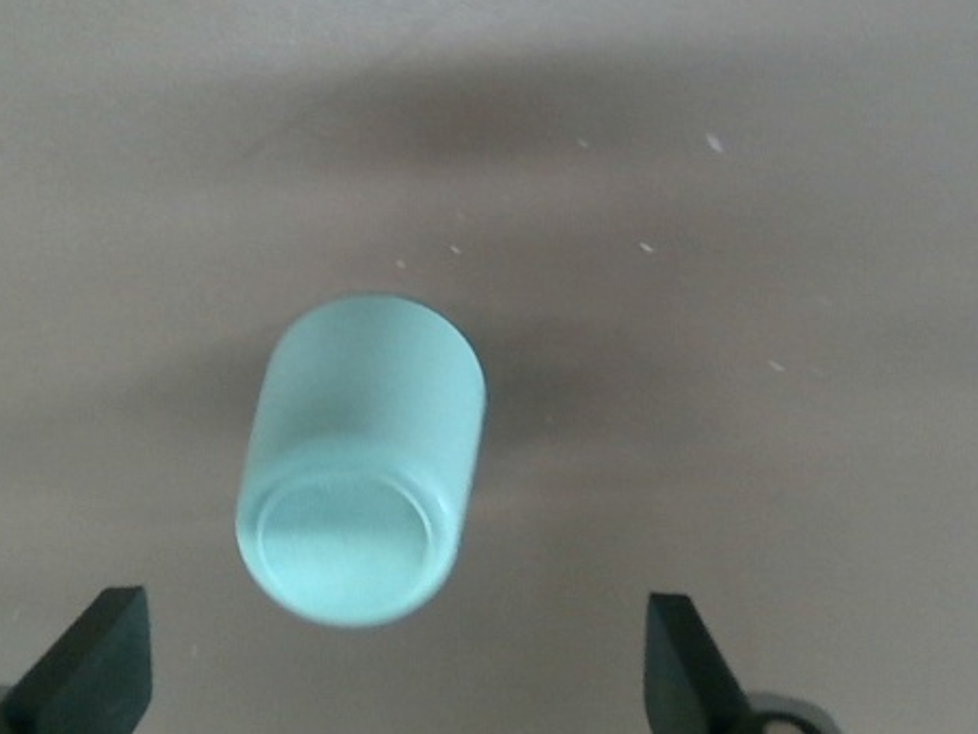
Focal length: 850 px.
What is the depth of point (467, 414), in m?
0.257
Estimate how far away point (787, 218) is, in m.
0.266
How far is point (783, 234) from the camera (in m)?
0.268
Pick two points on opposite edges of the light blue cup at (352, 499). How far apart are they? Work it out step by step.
Physical size: about 10.2 cm
Edge pixels: (328, 624), (393, 297)
Size in the image = sqrt((393 - 328)^2 + (624 - 297)^2) = 333 px
